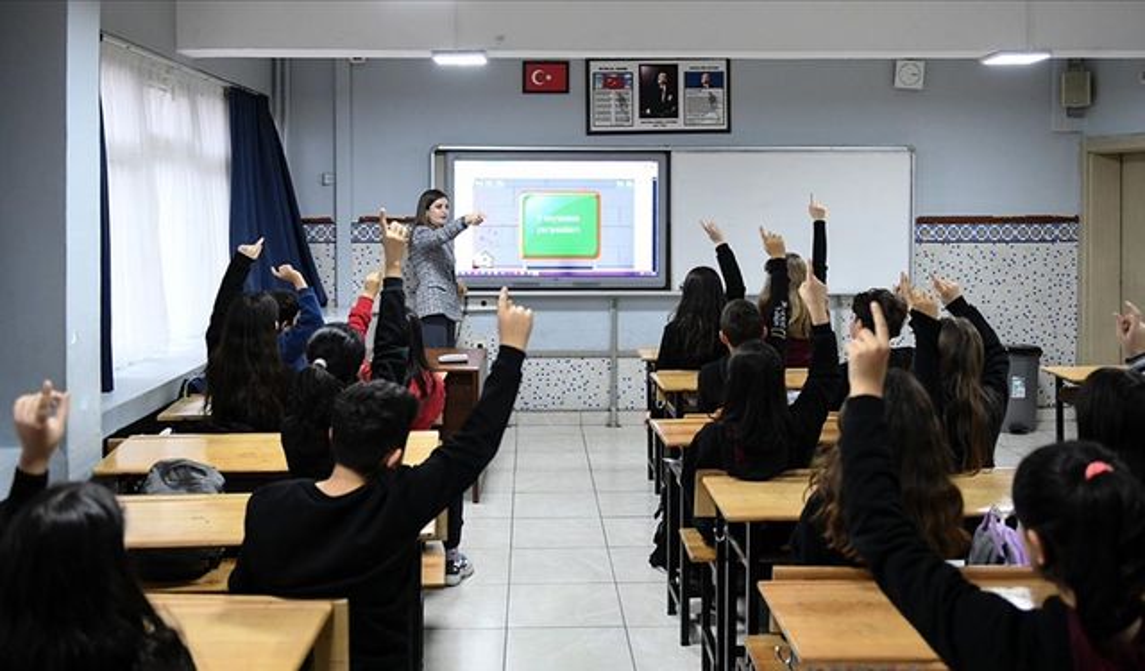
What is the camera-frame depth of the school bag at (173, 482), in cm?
328.1
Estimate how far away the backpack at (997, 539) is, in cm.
285.5
